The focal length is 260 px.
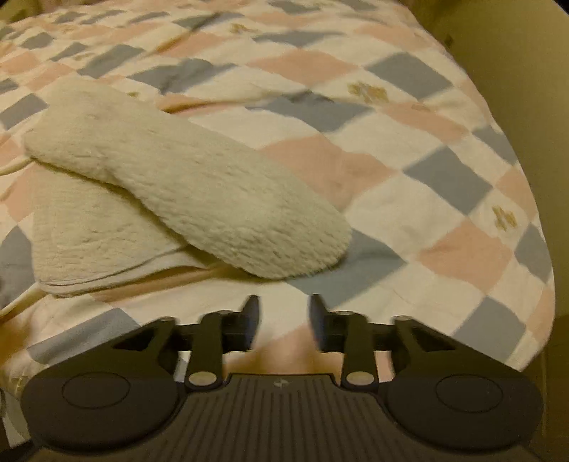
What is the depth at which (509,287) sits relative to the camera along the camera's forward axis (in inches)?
12.15

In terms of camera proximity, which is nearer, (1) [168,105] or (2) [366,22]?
(1) [168,105]

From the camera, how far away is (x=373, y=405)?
4.9 cm

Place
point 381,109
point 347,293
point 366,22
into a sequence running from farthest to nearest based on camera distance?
point 366,22, point 381,109, point 347,293

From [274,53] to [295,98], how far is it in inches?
6.22

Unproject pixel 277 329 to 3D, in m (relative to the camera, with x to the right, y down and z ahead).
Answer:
(-0.006, 0.085, 0.260)

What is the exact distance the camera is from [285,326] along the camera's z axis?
0.262 meters

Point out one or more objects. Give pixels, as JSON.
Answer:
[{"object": "beige wall", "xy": [526, 71]}, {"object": "garment", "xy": [199, 192]}]

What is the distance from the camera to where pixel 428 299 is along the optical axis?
29.3 cm

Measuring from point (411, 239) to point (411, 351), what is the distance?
1.026ft

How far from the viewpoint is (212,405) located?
0.049 m

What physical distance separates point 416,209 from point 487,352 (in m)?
0.233

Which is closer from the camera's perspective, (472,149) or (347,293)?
(347,293)

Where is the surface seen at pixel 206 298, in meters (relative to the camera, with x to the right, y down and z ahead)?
(-0.077, 0.055, 0.259)

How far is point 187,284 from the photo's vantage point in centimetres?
26.2

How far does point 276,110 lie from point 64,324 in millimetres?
426

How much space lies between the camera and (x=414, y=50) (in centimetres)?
46.8

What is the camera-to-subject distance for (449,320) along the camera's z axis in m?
0.272
